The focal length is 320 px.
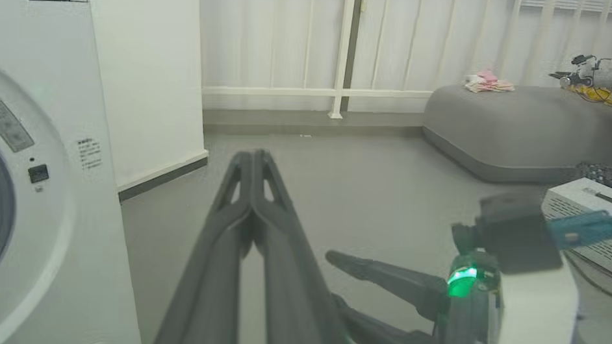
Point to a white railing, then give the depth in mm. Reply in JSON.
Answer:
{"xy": [353, 11], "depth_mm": 1724}

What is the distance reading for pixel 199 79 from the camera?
1.217 m

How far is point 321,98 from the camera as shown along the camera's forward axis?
202.7cm

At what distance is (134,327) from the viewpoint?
2.012 feet

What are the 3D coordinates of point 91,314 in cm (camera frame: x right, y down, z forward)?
(-36.1, 24.3, 51.8)

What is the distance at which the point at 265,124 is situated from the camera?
1839mm

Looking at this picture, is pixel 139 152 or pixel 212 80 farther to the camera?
pixel 212 80

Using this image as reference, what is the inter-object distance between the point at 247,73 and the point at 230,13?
354 millimetres

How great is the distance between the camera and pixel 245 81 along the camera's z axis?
191.3 cm

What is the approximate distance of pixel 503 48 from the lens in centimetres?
192.8

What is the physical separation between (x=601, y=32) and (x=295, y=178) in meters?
2.054

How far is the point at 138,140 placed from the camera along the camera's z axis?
109.6cm

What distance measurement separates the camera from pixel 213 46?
5.805ft

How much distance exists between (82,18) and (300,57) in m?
1.622

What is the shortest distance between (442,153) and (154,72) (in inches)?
57.70

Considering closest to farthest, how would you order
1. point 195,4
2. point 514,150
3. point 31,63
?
point 31,63, point 195,4, point 514,150

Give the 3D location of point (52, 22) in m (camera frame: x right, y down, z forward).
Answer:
(-0.300, -0.176, 0.323)

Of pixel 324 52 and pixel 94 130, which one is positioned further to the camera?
pixel 324 52
